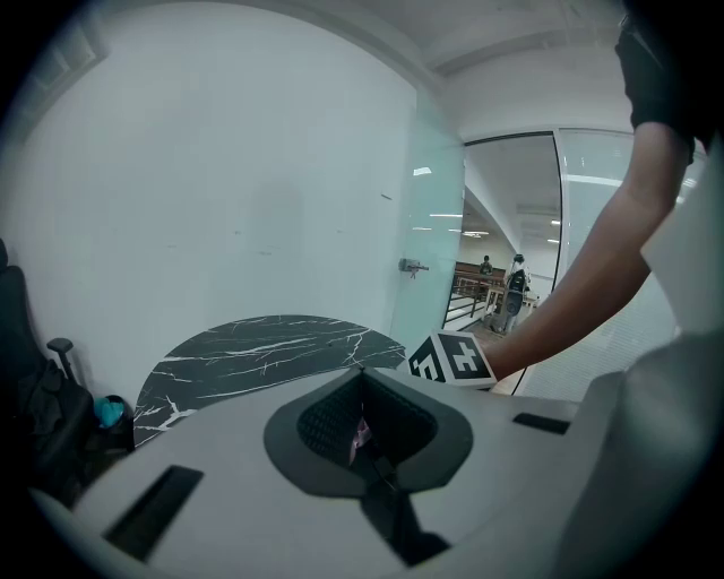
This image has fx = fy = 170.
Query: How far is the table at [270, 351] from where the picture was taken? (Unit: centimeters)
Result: I'd estimate 49.0 centimeters.
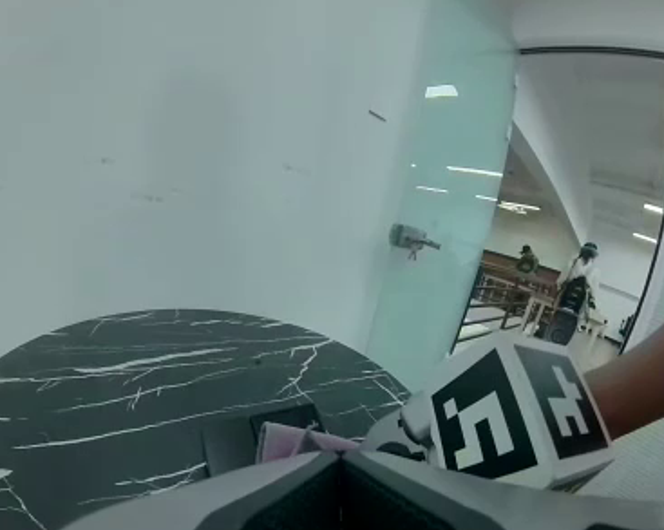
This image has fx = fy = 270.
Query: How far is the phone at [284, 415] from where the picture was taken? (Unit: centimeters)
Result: I'd estimate 24.1 centimeters.
